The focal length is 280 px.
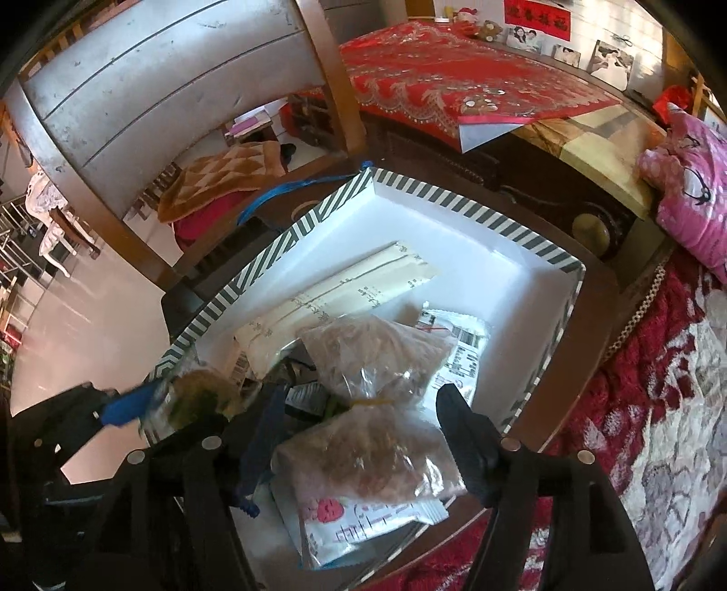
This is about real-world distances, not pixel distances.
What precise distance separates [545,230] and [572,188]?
0.224 metres

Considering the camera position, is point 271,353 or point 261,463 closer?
point 261,463

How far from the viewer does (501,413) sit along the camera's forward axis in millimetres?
157

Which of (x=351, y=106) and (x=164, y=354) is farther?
(x=351, y=106)

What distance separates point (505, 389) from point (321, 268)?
0.597 ft

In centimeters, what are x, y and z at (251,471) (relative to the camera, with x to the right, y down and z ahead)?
(-3.2, 4.7, 7.0)

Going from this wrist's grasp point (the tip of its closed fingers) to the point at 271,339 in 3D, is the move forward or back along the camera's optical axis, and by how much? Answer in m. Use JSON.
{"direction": "forward", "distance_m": 0.057}

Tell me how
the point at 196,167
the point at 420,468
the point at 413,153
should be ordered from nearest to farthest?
the point at 420,468 → the point at 413,153 → the point at 196,167

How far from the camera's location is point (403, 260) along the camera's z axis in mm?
229

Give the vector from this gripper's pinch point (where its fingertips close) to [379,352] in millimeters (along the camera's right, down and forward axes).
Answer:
(9, -18, 2)

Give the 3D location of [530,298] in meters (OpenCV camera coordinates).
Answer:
(0.138, -0.012, 0.193)

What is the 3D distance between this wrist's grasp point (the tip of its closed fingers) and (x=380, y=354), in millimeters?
20

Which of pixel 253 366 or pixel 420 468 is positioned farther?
pixel 253 366

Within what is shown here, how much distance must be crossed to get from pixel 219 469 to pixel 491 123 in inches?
19.95

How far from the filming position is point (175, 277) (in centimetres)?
29.4

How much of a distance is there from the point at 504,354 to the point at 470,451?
4.96 inches

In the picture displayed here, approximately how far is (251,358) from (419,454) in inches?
5.22

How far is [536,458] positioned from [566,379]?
14.2 cm

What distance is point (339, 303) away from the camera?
198mm

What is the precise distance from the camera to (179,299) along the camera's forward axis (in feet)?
0.883

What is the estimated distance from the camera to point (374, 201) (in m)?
0.277

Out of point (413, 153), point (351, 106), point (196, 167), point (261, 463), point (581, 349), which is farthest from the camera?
point (196, 167)

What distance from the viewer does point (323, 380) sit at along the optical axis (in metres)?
0.138

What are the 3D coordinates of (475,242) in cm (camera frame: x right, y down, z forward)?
(10.4, -6.3, 22.9)

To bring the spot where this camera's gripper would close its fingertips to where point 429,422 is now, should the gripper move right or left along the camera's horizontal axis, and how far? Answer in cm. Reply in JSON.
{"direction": "right", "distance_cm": 3.0}

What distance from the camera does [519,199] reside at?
1.494 ft

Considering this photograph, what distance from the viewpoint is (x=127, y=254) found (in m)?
0.230
